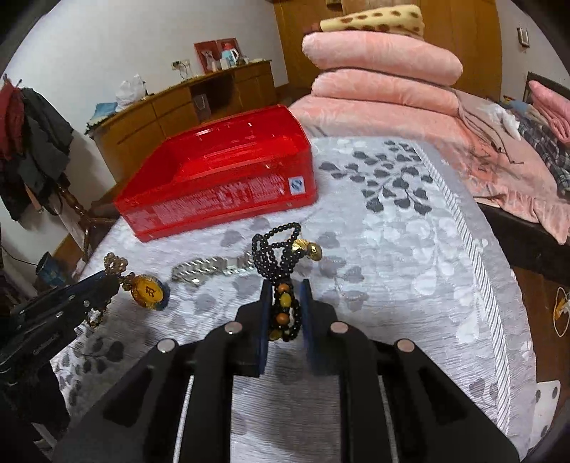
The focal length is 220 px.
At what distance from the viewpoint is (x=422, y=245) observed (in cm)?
18.1

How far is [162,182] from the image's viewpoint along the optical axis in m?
0.334

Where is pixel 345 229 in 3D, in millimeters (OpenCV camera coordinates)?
(58, -4, 212)

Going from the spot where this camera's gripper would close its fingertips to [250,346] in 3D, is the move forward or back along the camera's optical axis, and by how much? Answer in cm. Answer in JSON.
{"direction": "back", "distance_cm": 5.8}

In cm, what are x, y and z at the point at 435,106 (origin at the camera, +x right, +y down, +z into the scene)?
(57.3, -48.7, 58.4)

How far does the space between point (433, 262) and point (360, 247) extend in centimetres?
7.3

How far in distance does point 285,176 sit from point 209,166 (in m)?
0.217

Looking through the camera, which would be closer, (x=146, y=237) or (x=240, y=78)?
(x=146, y=237)

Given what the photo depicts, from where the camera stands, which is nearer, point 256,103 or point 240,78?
point 240,78

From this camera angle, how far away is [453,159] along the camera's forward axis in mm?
514

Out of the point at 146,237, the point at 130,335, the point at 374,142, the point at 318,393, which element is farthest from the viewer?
the point at 374,142

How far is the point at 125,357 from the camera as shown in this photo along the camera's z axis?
0.141 metres

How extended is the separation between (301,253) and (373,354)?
0.079 meters

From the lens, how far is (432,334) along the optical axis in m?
0.125

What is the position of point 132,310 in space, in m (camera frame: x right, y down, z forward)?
(-0.161, 0.080, 0.178)

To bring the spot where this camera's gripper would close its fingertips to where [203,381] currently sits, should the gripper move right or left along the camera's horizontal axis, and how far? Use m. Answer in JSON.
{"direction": "left", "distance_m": 0.025}

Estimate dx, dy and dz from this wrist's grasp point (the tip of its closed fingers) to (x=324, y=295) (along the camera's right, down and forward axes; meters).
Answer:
(0.029, 0.012, 0.039)

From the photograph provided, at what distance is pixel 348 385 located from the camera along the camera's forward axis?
51 mm

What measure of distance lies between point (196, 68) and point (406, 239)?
261.7cm

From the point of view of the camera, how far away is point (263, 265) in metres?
0.132

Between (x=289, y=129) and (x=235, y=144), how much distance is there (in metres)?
0.107

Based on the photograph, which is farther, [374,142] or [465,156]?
[465,156]

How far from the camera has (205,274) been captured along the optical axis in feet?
0.638

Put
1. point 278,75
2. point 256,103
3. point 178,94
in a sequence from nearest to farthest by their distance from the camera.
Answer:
point 178,94 < point 256,103 < point 278,75

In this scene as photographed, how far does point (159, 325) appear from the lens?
16.5 centimetres

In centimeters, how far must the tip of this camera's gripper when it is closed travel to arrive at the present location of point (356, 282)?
7.0

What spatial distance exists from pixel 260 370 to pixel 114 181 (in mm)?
2068
